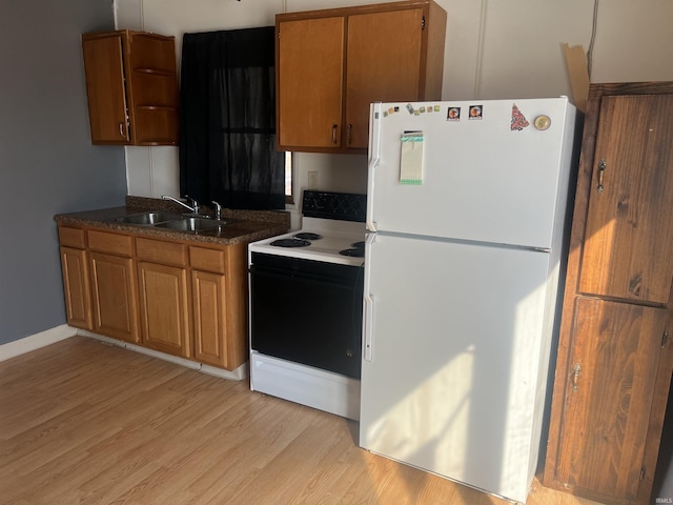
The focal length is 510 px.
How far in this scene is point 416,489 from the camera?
2.15m

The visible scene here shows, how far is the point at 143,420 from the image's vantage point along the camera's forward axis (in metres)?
2.64

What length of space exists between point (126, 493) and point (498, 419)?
157 centimetres

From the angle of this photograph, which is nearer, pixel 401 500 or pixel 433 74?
pixel 401 500

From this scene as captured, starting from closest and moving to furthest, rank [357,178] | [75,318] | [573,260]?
[573,260] → [357,178] → [75,318]

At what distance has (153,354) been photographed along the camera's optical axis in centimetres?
337

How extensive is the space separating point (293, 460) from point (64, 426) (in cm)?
121

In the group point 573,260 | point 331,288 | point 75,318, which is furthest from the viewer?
point 75,318

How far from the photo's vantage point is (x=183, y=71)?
3377mm

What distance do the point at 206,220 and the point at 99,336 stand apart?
3.79 feet

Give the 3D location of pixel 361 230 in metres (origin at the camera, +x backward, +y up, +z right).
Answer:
(-2.96, 0.13, 0.14)

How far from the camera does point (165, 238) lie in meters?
2.99

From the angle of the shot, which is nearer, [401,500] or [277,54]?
[401,500]

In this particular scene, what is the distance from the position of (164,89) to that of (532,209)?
269cm

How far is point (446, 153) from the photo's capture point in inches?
76.0

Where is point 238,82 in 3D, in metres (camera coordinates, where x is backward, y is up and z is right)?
(-3.18, 1.07, -0.62)

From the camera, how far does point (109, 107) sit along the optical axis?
136 inches

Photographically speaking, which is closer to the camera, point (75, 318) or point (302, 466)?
point (302, 466)

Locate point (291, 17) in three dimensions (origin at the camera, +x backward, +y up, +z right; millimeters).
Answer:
(-2650, 1232, -234)

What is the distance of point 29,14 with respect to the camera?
3.17 m

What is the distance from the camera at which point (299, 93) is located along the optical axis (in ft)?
8.87

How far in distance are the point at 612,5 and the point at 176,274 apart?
8.59 ft

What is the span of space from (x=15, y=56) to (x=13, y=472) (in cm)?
243
